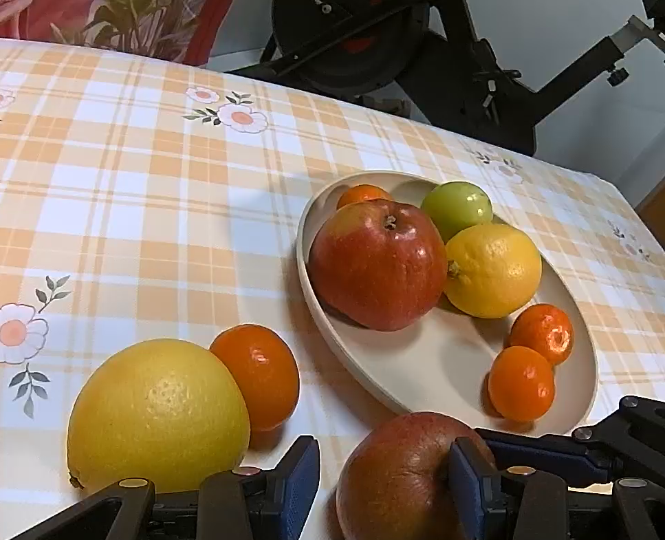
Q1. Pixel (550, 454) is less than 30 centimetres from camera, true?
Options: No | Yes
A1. Yes

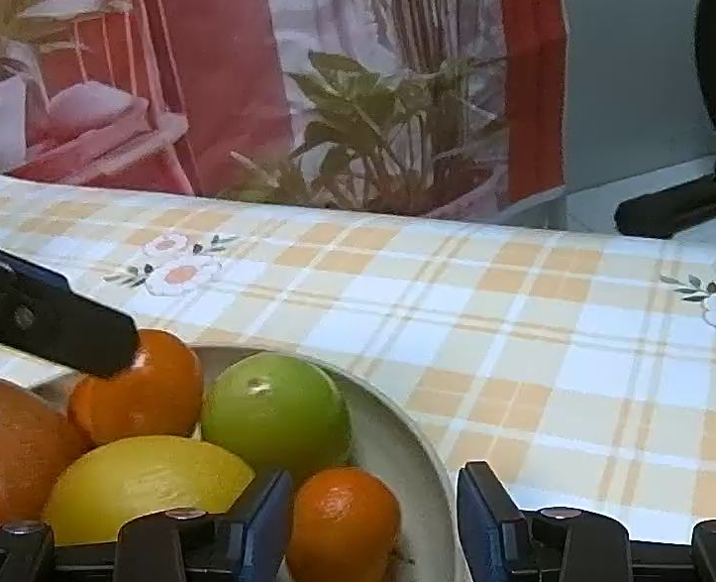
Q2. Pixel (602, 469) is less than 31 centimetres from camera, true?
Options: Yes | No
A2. Yes

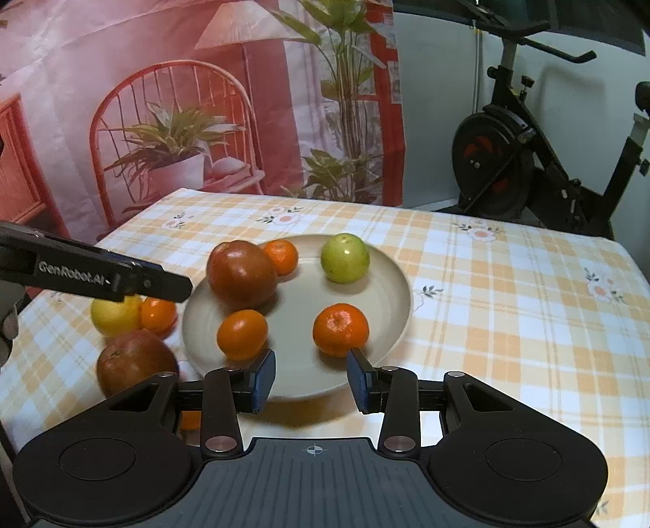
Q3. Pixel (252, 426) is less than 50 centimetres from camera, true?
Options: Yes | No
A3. Yes

